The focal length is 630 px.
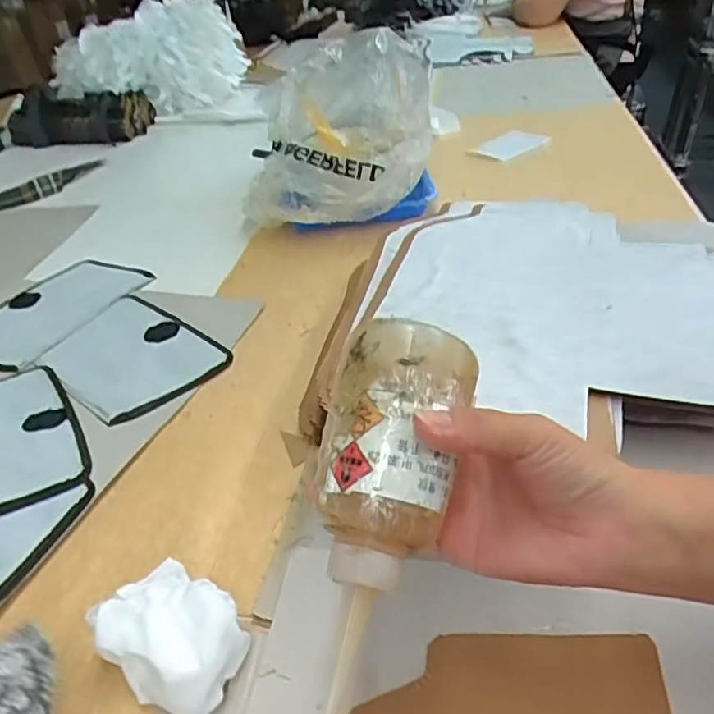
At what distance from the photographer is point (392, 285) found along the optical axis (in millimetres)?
585

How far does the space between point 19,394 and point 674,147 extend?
7.153 feet

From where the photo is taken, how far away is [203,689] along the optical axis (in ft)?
1.109

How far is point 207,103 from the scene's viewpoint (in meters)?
1.340

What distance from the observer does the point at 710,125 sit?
2.098m

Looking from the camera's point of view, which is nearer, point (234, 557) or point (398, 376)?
point (398, 376)

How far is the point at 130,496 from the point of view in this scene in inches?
19.04

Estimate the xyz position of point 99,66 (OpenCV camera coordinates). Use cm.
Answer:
(-51.3, -58.0, 124.9)

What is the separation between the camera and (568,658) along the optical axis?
13.91 inches

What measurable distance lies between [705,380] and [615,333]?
0.071 metres

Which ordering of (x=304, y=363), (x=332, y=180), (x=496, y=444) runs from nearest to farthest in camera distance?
(x=496, y=444), (x=304, y=363), (x=332, y=180)

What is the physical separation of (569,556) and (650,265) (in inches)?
14.34

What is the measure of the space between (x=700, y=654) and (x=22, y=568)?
1.406 feet

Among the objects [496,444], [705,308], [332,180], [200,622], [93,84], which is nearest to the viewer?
[496,444]

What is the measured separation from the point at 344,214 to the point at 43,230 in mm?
461

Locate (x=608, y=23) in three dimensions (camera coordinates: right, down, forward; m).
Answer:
(0.648, -0.860, 1.615)

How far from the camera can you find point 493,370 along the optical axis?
0.469 metres

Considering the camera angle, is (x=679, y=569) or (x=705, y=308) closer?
(x=679, y=569)

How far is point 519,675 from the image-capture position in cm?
34.9

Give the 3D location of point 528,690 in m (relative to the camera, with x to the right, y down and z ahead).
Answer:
(0.094, 0.183, 0.345)

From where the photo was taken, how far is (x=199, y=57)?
1315mm

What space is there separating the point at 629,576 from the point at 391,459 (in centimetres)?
12.0

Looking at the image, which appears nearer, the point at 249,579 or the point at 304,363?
the point at 249,579
